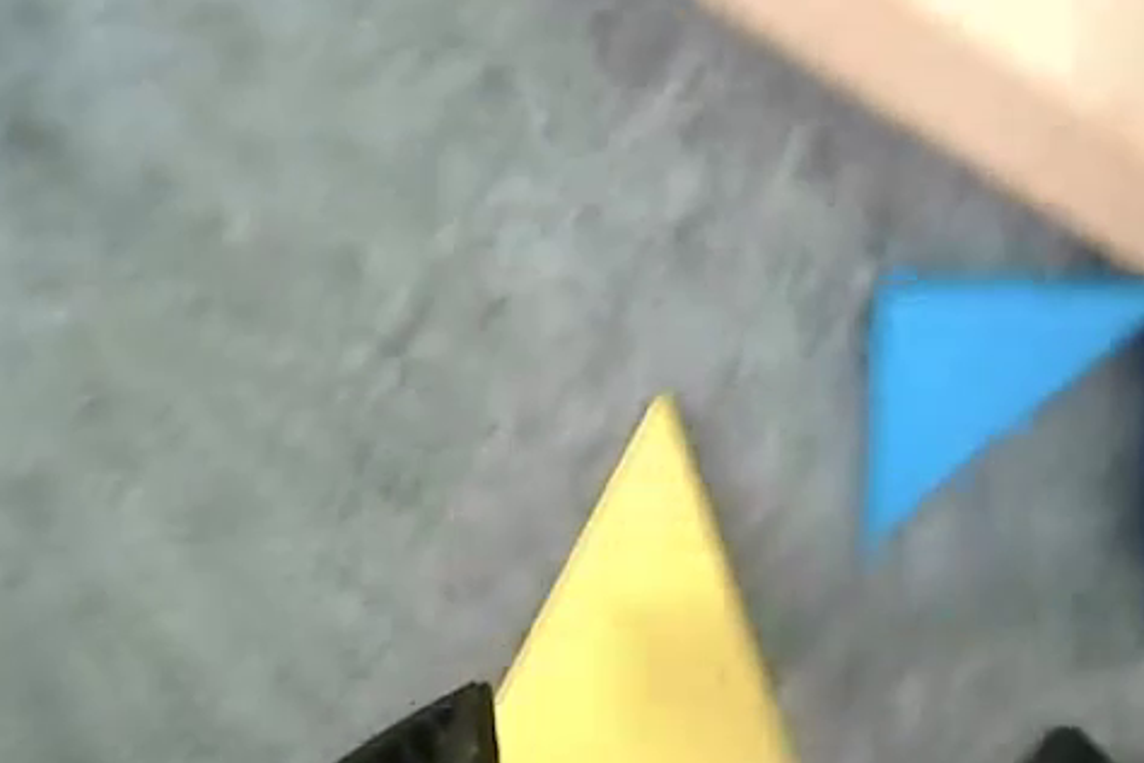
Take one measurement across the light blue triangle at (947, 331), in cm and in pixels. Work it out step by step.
Physical size ≈ 2.5 cm
Edge pixels: (902, 274), (1019, 421)
Apparent size = sqrt((1019 - 902)^2 + (421 - 274)^2) = 188 px
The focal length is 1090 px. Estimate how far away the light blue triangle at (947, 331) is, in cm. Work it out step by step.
Depth = focal length * physical size / apparent size = 1090 * 2.5 / 188 = 14.5 cm
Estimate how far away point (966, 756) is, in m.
0.18
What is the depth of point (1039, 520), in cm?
16.1
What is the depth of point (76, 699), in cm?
17.0
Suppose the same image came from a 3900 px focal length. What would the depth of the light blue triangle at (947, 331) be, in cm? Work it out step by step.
Depth = focal length * physical size / apparent size = 3900 * 2.5 / 188 = 51.9 cm
